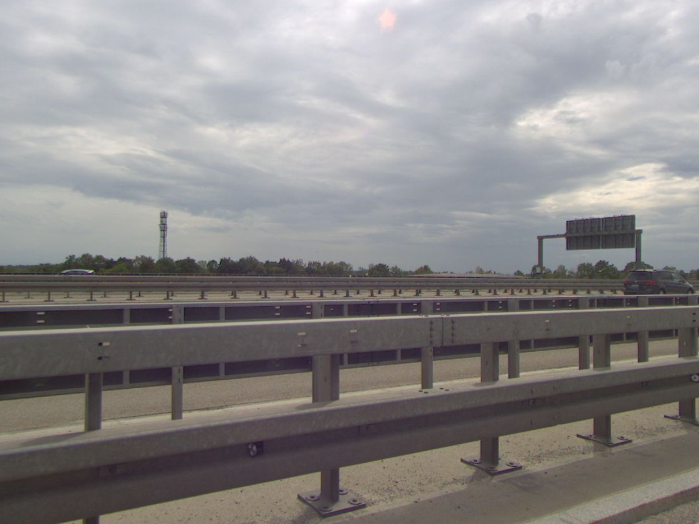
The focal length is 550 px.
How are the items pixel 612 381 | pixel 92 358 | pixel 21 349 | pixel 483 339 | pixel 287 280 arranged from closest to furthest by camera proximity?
1. pixel 483 339
2. pixel 612 381
3. pixel 92 358
4. pixel 21 349
5. pixel 287 280

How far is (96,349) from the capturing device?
882 cm

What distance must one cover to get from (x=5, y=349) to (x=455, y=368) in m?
7.06

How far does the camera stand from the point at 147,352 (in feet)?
28.5

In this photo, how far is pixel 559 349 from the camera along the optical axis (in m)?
10.2

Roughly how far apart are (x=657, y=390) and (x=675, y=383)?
10.2 inches

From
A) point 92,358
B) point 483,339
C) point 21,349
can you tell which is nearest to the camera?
point 483,339

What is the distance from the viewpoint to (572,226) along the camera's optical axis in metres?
79.2

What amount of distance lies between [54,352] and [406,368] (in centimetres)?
560

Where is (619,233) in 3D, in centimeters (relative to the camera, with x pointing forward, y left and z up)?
(7445, -3526, 364)

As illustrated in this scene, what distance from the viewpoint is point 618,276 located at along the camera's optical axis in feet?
94.0

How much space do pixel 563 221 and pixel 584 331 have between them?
268 feet

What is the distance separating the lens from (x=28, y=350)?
8.60m

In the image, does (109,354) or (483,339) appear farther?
(109,354)

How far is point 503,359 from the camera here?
905 cm

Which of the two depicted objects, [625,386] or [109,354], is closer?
[625,386]

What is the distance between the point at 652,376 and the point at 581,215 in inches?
3180

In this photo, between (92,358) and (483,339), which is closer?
(483,339)

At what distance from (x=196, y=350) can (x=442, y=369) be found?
157 inches

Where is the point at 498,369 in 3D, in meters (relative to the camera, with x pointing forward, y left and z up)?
(7.73, -2.04, -1.43)

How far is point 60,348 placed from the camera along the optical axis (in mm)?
8885

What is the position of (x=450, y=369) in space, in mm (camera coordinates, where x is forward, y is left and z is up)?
(8086, -1450, -1500)

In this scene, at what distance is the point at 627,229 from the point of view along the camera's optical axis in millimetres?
73574
